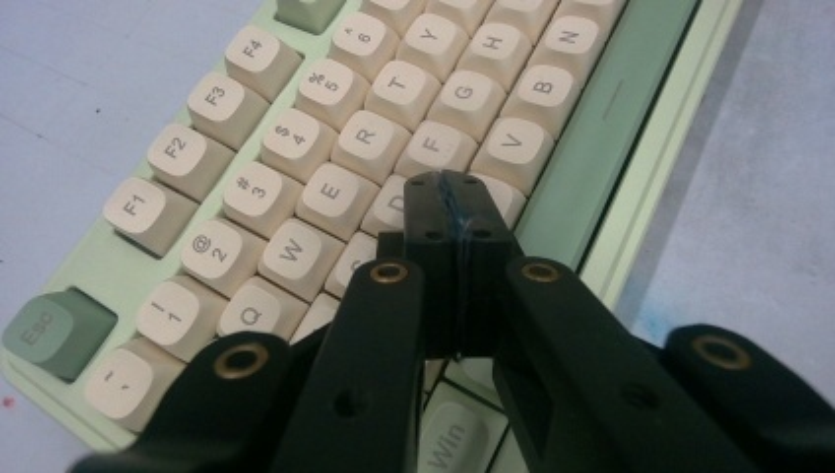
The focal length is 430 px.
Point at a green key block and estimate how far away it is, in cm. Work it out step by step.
Pixel: (56, 332)
Edges: (25, 307), (93, 353)
Span in pixels = sqrt((93 - 25)^2 + (353 - 307)^2) = 82 px
Real span: about 2.0 cm
Distance = focal length * real span / span in pixels = 430 * 2.0 / 82 = 10.5 cm
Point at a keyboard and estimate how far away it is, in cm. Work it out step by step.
Pixel: (534, 93)
Edges: (66, 260), (709, 74)
Span in pixels = sqrt((709 - 66)^2 + (260 - 74)^2) = 669 px
Real span: about 19.2 cm
Distance = focal length * real span / span in pixels = 430 * 19.2 / 669 = 12.3 cm
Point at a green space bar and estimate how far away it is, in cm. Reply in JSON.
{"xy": [578, 182], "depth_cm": 10.7}
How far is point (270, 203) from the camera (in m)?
0.11
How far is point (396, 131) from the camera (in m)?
0.12
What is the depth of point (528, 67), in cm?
12.3
